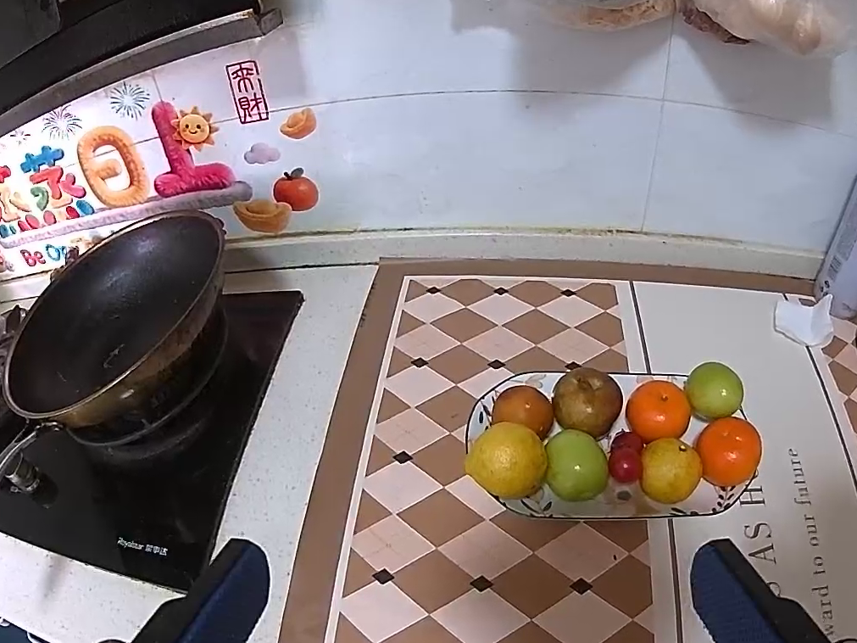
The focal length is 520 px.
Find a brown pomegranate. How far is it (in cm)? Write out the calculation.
Location: (587, 401)
Opposite edges: (553, 391), (621, 410)
Span in pixels = √((621 - 553)² + (410 - 391)²) = 71 px
Physical span ≈ 6.5 cm
Depth = focal length · physical span / span in pixels = 520 · 6.5 / 71 = 47.6 cm
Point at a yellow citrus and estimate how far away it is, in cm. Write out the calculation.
Location: (507, 461)
Opposite edges: (482, 434), (538, 490)
Span in pixels = √((538 - 482)² + (490 - 434)²) = 79 px
Physical span ≈ 6.4 cm
Depth = focal length · physical span / span in pixels = 520 · 6.4 / 79 = 42.1 cm
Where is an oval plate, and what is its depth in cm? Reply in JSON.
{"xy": [651, 511], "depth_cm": 42.7}
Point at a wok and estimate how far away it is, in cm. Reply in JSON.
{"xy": [121, 315], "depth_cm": 54.6}
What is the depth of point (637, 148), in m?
0.539
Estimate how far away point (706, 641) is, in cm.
36.7
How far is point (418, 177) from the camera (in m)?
0.595
